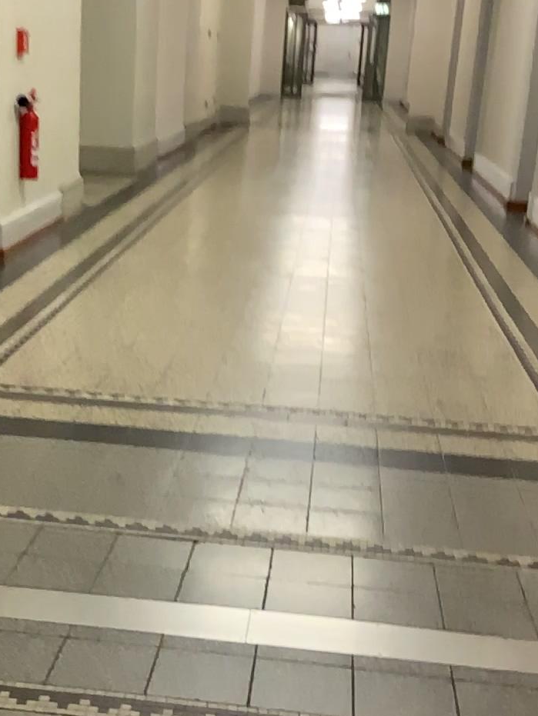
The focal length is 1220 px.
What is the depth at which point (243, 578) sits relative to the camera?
9.60 feet

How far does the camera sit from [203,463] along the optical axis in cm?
374

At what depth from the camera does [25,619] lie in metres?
2.62

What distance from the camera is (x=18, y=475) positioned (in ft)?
11.6

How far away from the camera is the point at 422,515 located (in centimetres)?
344
